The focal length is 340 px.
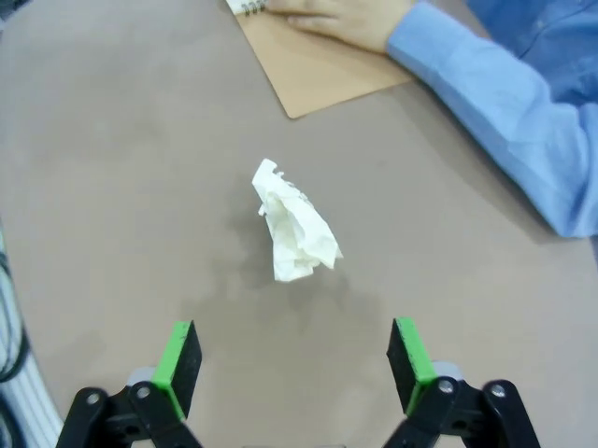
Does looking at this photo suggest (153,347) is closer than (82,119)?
Yes

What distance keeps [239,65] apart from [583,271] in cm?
43.1

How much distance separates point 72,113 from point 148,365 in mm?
254

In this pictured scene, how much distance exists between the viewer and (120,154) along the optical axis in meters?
0.27

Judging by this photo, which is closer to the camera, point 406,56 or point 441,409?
point 441,409

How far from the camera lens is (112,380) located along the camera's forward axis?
241 millimetres

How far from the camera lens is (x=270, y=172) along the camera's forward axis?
0.25 meters

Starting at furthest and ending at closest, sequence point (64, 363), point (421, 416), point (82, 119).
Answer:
1. point (82, 119)
2. point (64, 363)
3. point (421, 416)

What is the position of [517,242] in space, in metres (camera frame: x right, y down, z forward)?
(0.213, 0.010, 0.286)

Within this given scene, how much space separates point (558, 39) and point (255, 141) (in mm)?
422

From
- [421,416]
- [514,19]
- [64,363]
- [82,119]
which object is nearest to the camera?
[421,416]

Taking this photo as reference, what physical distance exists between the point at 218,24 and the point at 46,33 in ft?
0.79

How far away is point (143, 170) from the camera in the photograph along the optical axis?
0.888 feet

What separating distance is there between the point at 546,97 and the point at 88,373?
481 mm

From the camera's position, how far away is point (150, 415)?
3.15 inches

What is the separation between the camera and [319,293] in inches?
10.47

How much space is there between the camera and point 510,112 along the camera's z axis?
244 millimetres

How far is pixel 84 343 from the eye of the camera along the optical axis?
0.24m

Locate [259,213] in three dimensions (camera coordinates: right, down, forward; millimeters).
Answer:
(-29, -14, 246)

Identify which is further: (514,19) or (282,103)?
(514,19)

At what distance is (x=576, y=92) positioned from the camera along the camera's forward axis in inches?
11.80

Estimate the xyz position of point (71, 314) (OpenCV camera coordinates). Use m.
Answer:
(-0.202, 0.072, 0.247)

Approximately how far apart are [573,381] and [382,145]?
1.129 feet
